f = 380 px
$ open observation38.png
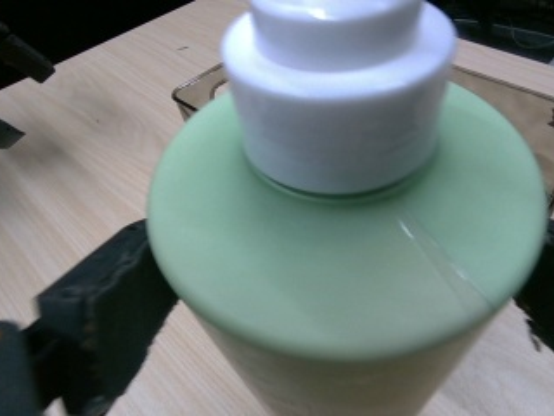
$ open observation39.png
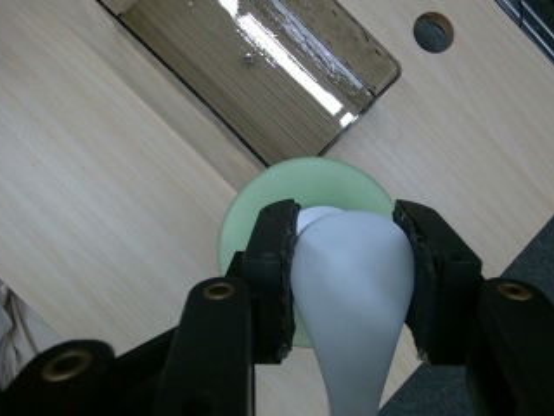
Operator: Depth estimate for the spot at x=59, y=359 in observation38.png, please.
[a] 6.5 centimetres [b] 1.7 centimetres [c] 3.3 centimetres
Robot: a
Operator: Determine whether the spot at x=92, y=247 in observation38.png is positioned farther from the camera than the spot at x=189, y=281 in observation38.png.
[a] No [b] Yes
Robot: b
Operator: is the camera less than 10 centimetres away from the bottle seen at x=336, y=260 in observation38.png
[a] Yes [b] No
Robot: a
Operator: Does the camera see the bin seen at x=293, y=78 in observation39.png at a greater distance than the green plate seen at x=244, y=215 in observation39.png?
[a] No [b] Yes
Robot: b
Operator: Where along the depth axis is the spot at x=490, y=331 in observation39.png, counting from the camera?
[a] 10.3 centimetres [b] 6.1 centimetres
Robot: b
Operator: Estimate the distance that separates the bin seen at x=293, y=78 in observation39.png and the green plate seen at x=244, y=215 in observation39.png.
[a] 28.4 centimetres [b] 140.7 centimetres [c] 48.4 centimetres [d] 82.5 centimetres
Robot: a
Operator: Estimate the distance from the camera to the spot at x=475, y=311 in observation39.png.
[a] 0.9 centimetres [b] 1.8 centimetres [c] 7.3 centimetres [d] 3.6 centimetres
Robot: c
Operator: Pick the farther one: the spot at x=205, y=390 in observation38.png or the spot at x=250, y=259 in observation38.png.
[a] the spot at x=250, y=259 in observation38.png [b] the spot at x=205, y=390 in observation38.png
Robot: b
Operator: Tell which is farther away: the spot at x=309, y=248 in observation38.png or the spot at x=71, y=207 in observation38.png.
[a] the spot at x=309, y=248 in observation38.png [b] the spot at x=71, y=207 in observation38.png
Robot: b
